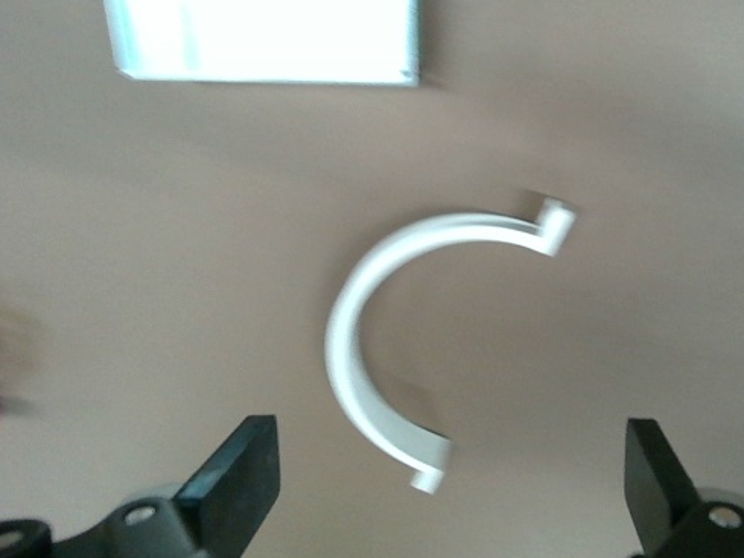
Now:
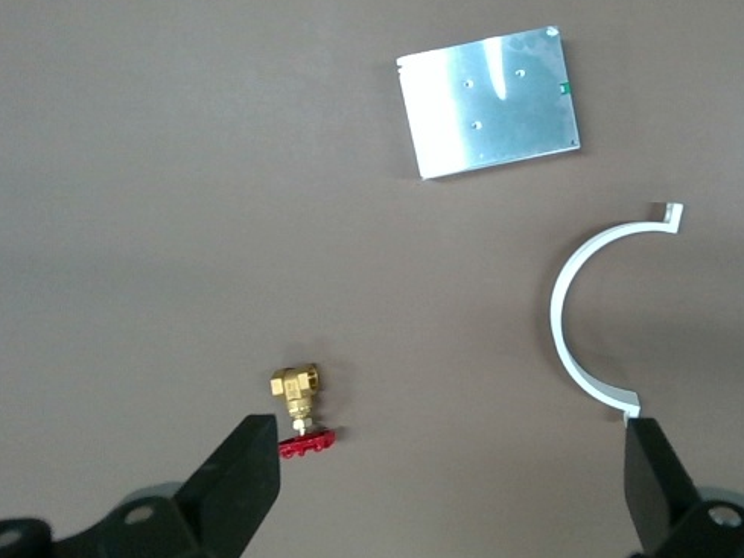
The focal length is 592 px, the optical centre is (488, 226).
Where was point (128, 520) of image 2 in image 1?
on the gripper
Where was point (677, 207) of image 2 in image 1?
[563, 216]
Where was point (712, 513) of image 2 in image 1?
on the gripper
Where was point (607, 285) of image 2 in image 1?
[435, 293]
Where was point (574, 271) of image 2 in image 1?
[383, 275]
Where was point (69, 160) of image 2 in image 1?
out of view
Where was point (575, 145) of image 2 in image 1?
[409, 78]
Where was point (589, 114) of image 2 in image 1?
[459, 22]
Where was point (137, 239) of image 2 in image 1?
out of view
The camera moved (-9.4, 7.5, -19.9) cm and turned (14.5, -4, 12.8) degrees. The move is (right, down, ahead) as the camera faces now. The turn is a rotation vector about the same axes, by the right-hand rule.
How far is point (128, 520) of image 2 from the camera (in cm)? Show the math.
Match in image 1: it moves with the camera, so can't triangulate
Depth: about 10.3 cm
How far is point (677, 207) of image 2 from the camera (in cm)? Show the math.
Match in image 1: (563, 216)
Lens distortion: small
Corrected for the turn = (563, 216) rotated by (-14.5, 4, -12.8) degrees = (621, 346)
Disparity in y = 346 - 207 = 139 px
Pixels from centre = 346 - 226 = 120 px
Depth = (focal length * move down - pixels from centre * move ahead) / disparity = (592 * 7.5 - 120 * (-19.9)) / 139 = (4440 - (-2388)) / 139 = 6828 / 139 = 49.1 cm
